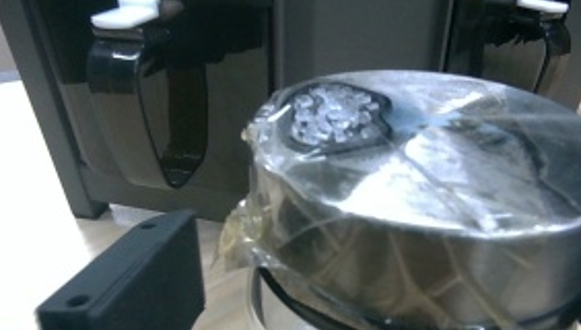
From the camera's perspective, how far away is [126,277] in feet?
0.231

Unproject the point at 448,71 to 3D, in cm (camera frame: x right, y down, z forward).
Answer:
(6.3, -3.7, 17.5)

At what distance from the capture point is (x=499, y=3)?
0.554 feet

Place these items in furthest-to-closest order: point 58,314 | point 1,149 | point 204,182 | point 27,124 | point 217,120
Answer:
point 27,124 > point 1,149 > point 204,182 > point 217,120 > point 58,314

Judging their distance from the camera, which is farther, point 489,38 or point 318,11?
point 489,38

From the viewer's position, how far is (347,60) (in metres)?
0.154

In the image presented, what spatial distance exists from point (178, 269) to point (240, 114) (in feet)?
0.267

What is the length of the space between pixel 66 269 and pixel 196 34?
11.1 cm

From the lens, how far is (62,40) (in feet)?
0.528

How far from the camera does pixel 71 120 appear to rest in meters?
0.179

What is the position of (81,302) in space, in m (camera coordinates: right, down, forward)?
(-0.029, 0.019, 0.065)

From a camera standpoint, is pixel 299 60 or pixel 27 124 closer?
pixel 299 60

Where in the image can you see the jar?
[433,258]

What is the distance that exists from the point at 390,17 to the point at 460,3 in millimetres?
30

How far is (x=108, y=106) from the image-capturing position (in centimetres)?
13.6

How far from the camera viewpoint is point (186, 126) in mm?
163

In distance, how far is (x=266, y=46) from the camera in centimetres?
14.3

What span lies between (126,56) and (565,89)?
0.726ft
